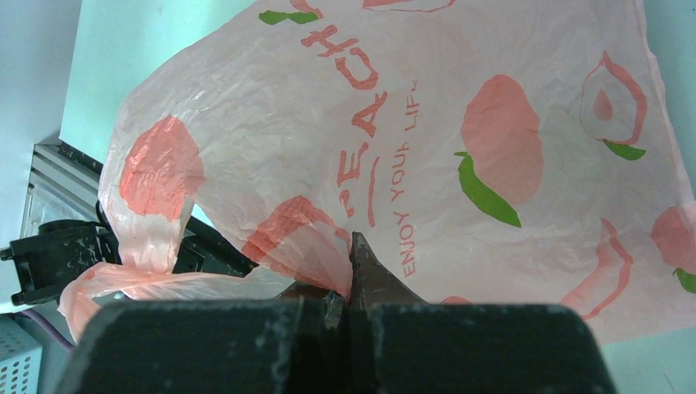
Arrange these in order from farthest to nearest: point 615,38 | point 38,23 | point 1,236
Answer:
point 1,236, point 38,23, point 615,38

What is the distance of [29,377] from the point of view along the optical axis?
0.61 metres

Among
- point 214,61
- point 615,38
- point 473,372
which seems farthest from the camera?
point 615,38

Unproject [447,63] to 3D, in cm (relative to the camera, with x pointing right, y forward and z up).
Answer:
(7.5, 27.1, 10.4)

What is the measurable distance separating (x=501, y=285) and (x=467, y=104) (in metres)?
0.15

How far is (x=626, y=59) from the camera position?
263 mm

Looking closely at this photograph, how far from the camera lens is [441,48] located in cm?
27.0

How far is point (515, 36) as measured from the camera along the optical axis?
0.28 meters

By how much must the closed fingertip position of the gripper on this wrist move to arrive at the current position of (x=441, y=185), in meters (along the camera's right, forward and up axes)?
(0.073, 0.134, 0.028)

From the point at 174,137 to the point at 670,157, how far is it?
326mm

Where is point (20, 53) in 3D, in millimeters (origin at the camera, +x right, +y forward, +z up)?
(-504, 535, 221)

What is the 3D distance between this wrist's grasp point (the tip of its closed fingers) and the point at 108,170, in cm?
12.1

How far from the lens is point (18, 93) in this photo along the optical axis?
0.55 metres

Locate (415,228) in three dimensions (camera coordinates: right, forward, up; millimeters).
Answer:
(51, 280, -24)

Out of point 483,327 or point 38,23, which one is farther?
point 38,23

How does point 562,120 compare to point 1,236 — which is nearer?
point 562,120

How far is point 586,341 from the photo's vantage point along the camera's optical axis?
0.107 ft

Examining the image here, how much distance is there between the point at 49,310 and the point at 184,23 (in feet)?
1.75

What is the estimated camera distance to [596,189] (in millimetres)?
275

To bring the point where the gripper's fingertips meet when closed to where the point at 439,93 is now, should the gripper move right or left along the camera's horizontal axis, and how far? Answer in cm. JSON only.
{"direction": "right", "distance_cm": 6.8}

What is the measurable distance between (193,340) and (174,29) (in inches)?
20.86

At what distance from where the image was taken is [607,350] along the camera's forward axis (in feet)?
0.95

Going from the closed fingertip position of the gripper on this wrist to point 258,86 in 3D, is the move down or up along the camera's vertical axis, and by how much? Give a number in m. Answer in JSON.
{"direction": "up", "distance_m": 0.060}

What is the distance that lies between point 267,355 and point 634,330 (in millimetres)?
345

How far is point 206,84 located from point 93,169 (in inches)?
21.68

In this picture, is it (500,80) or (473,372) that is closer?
(473,372)

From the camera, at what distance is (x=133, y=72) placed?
49.3 centimetres
